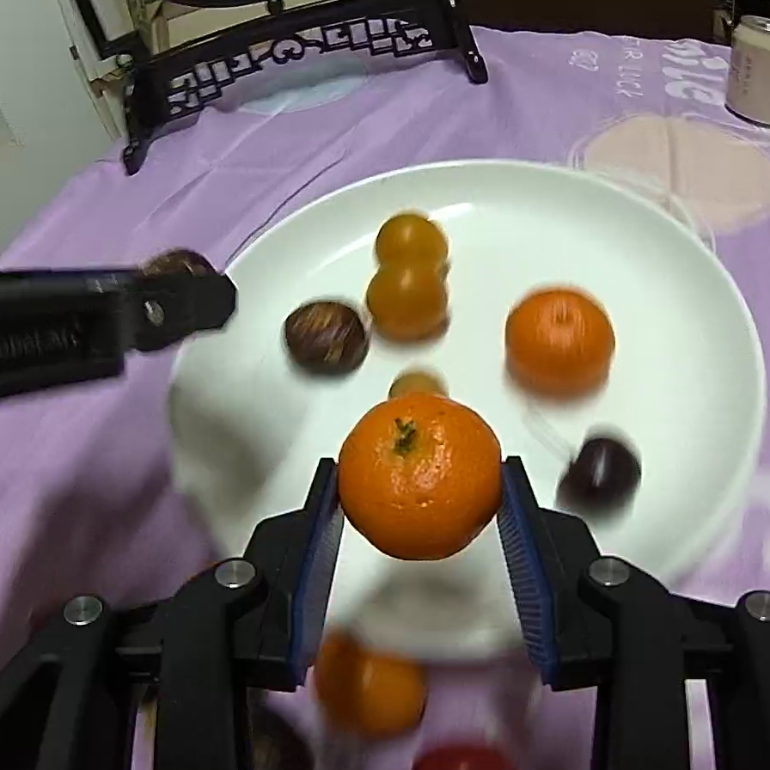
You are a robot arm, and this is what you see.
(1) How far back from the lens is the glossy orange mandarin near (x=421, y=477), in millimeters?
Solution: I'd estimate 105 mm.
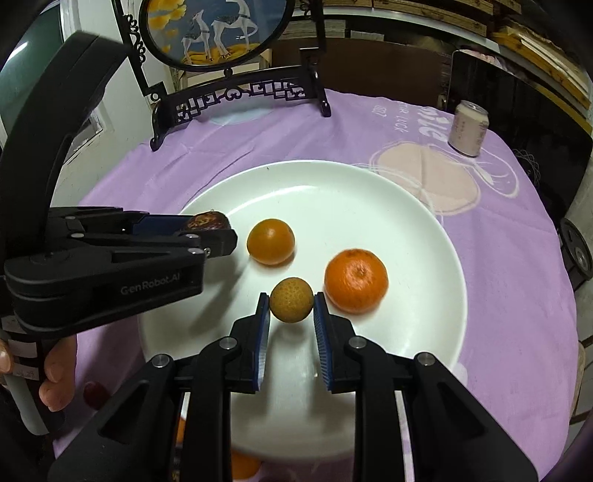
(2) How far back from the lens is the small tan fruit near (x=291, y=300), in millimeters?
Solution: I'd estimate 115 mm.
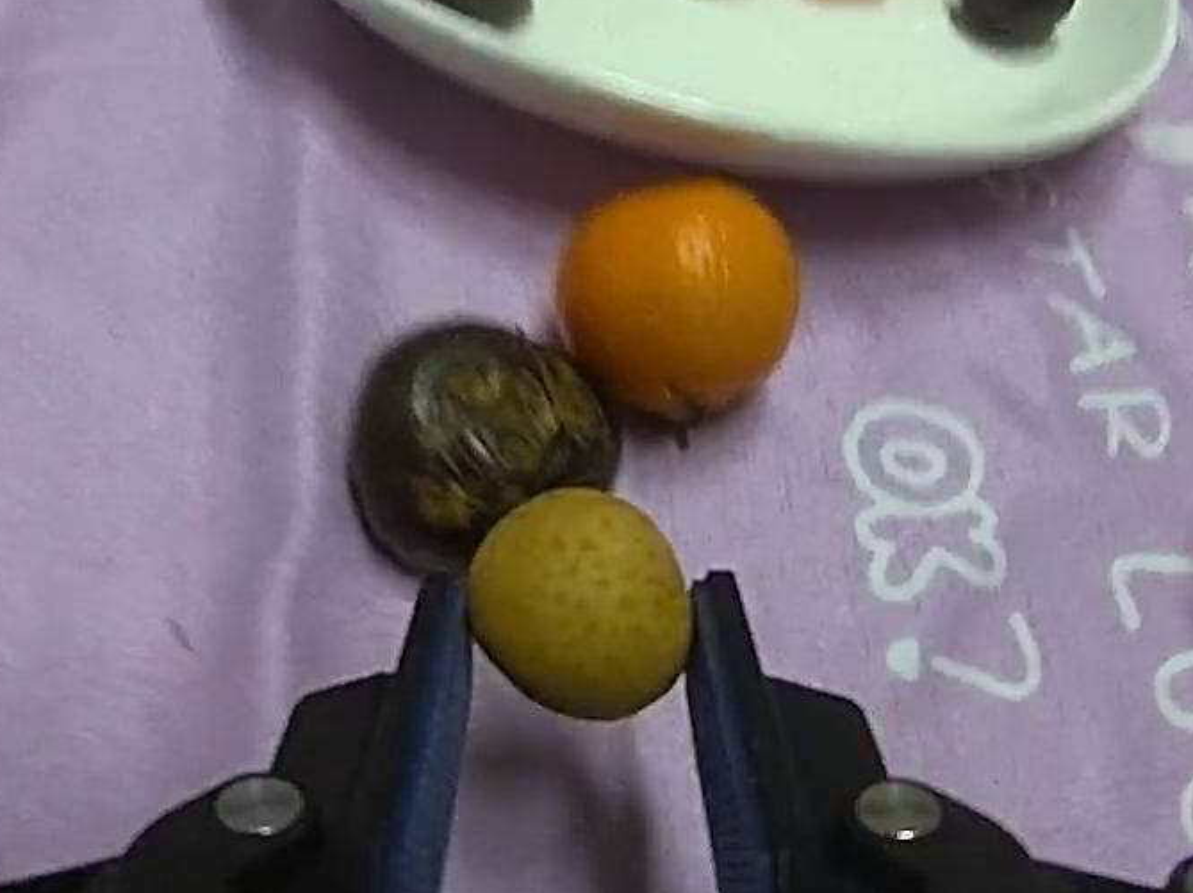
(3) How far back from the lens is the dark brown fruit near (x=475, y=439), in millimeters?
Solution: I'd estimate 155 mm.
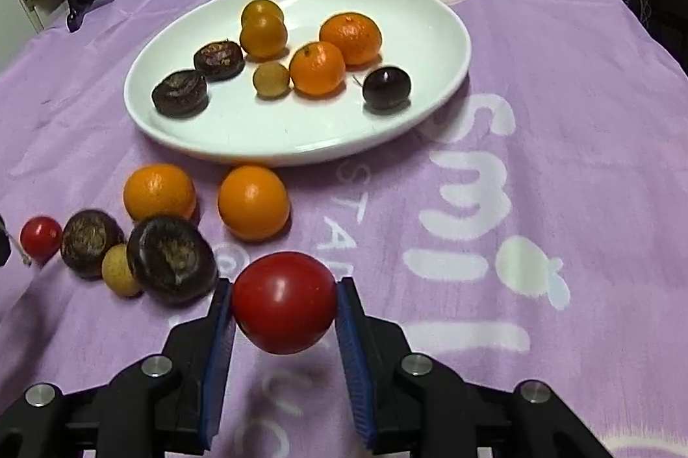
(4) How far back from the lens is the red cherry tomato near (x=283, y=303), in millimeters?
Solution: I'd estimate 105 mm.
